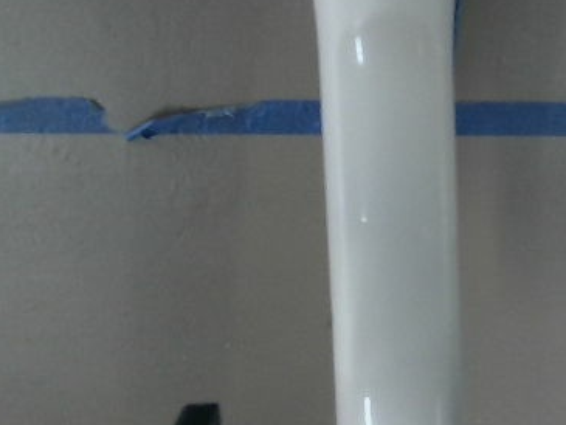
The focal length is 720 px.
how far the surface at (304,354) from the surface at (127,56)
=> 4.2 inches.
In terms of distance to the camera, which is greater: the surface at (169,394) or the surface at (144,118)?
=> The surface at (169,394).
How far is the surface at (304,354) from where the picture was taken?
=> 9.0 inches.
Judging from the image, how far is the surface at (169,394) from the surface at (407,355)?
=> 5.0 inches.
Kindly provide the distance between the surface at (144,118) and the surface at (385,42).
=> 3.4 inches.
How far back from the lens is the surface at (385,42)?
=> 4.7 inches.
